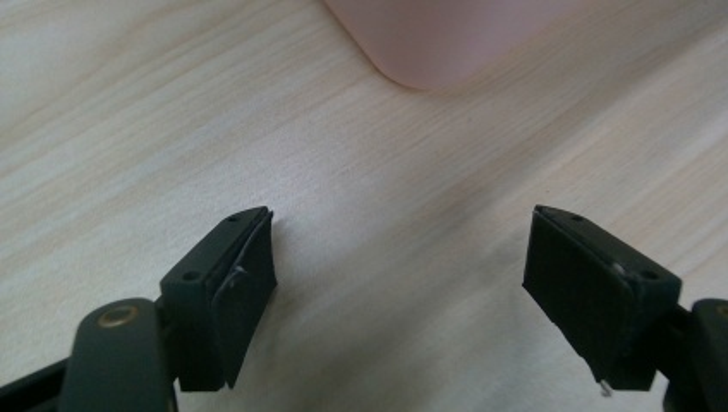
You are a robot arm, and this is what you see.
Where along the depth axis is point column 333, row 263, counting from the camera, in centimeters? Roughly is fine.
around 11 cm
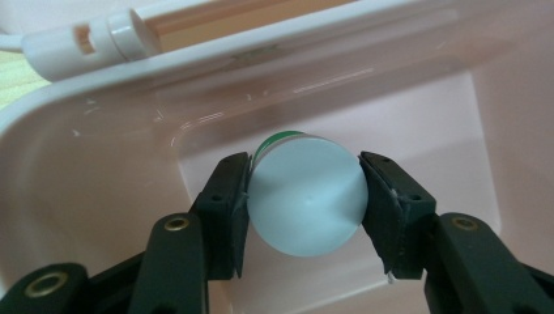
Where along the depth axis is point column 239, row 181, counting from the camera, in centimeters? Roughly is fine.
around 9 cm
